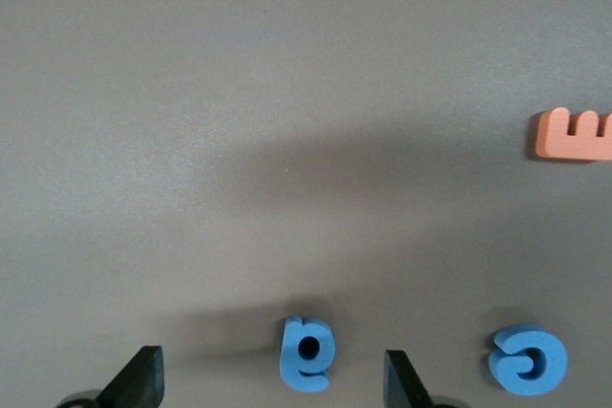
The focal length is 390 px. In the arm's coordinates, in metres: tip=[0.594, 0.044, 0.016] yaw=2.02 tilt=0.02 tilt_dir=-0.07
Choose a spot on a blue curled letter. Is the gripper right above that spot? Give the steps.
Blue curled letter: at (308, 343)
Going straight down, the gripper lands at: (275, 358)
Offset right in the image ≈ 0.015 m
Offset up in the image ≈ 0.003 m
Image right, in the arm's axes = (cos(yaw), sin(yaw)) = (cos(2.02), sin(2.02)) = (-0.434, 0.901)
Image up, in the arm's axes = (-sin(yaw), cos(yaw)) = (-0.901, -0.434)
Move = offset right × image right + offset up × image up = 0.015 × (-0.434, 0.901) + 0.003 × (-0.901, -0.434) = (-0.009, 0.012) m
Target = tip + move = (0.594, 0.044) + (-0.009, 0.012) = (0.585, 0.056) m
Length of the move = √((-0.009)² + 0.012²) = 0.015 m
Lined up (within 0.02 m)? 0.015 < 0.02, so yes
